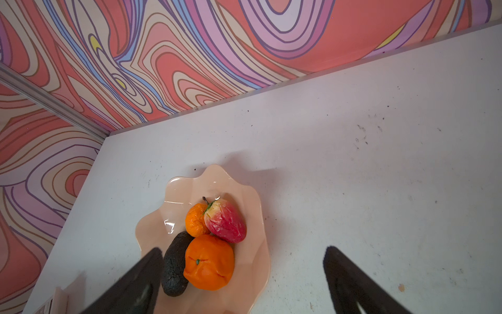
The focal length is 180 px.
- Give me the depth of the small orange located at (208, 272). Reply in plain English.
- Looks like 242 millimetres.
- In this image, is the small orange located at (208, 272) narrower than 30 millimetres? Reply YES or NO.
- NO
- Please compute the straight-line distance between the dark avocado located at (175, 282) and the small orange located at (208, 272). Reply in plain English.
- Estimated: 70 millimetres.
- Tell me the distance from the camera to the dark avocado located at (175, 282). Reply in plain English.
- Maybe 269 millimetres.
